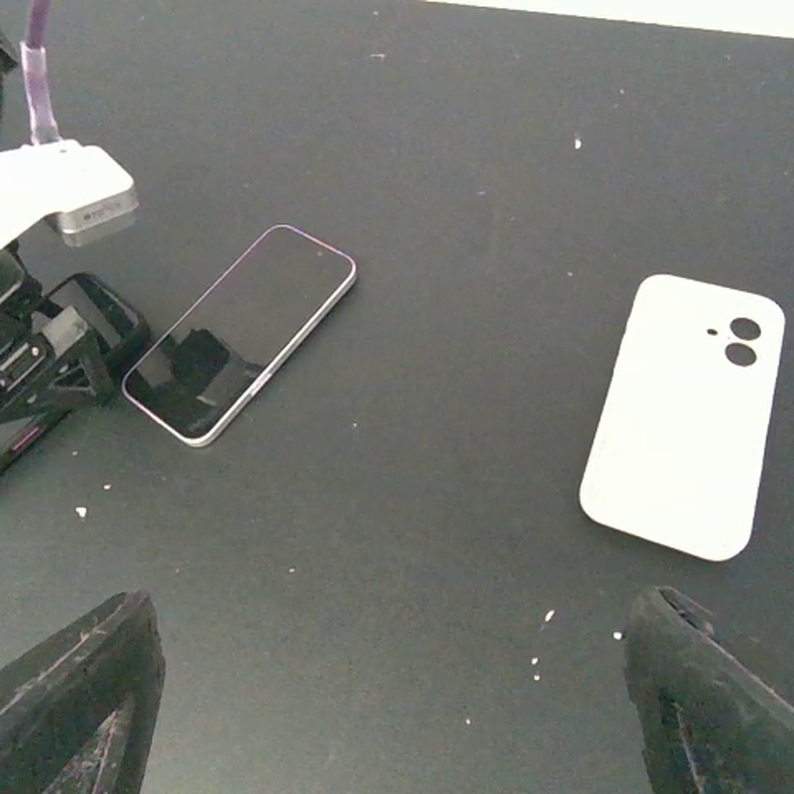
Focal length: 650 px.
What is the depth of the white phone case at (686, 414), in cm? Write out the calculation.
True size: about 7.9 cm
Endpoints: (608, 392), (767, 437)
Apparent size = sqrt((767 - 608)^2 + (437 - 392)^2) = 165 px
Depth = focal length * true size / apparent size = 650 * 7.9 / 165 = 31.1 cm
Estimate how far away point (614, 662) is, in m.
0.28
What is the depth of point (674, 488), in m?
0.31
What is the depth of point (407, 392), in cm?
35.7
